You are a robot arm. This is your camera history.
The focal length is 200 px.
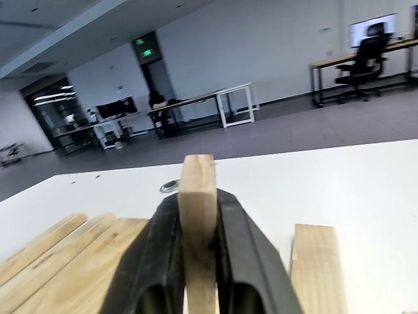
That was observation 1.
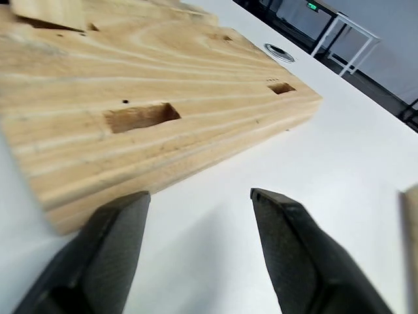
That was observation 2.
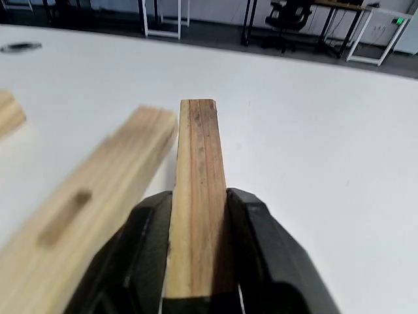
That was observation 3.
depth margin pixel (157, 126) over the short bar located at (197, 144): 35 mm
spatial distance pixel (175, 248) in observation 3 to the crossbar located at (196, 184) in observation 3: 34 mm
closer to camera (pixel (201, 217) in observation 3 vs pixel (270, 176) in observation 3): Pixel (201, 217) in observation 3
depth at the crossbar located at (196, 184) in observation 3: 102 mm
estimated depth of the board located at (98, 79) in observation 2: 114 mm
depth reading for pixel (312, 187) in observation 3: 165 mm
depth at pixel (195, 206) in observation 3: 91 mm
